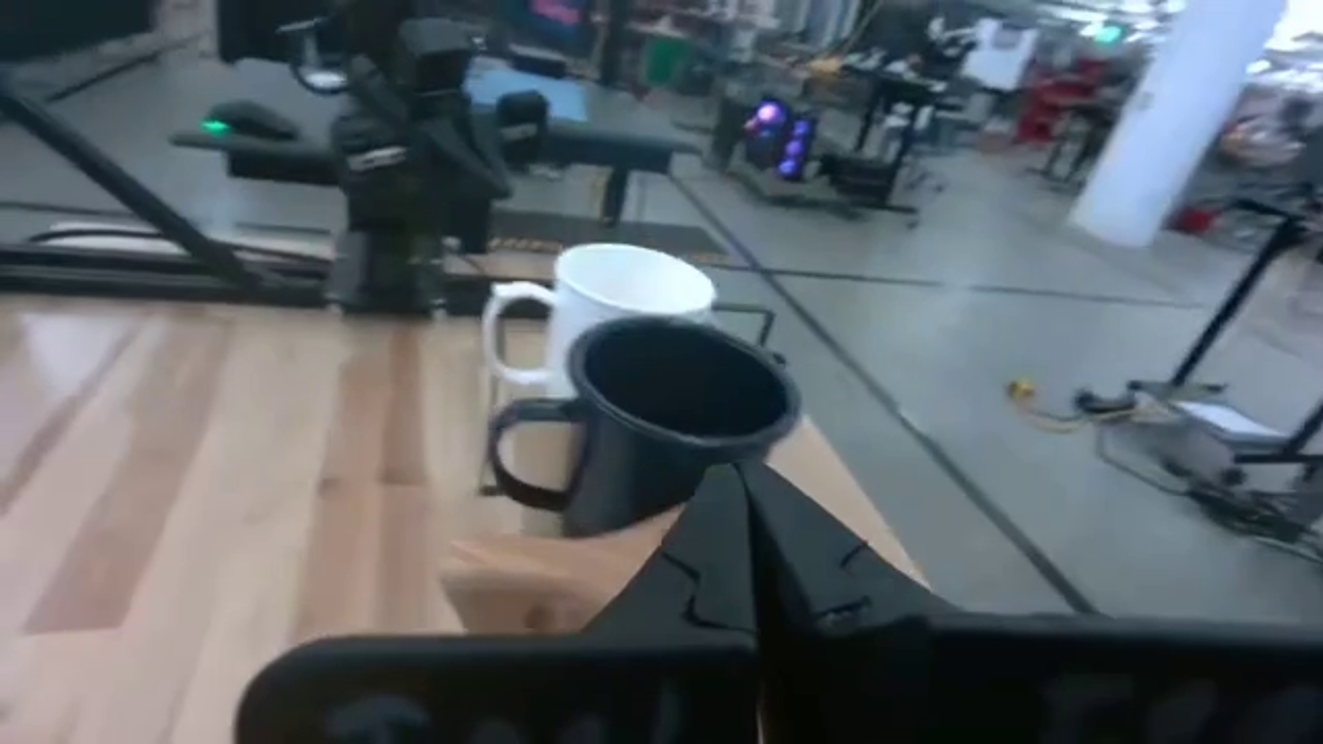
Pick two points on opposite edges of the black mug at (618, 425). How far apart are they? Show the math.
Real span ≈ 13.4 cm
Endpoints: (502, 490), (757, 349)
Span in the image = sqrt((757 - 502)^2 + (490 - 349)^2) = 291 px
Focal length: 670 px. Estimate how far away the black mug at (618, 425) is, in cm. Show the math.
Distance = focal length * real span / span in the image = 670 * 13.4 / 291 = 30.9 cm
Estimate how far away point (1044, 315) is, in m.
3.75
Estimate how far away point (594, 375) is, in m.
0.30
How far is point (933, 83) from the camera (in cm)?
460.2
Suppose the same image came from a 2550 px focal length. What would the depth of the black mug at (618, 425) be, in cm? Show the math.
Distance = focal length * real span / span in the image = 2550 * 13.4 / 291 = 117.4 cm
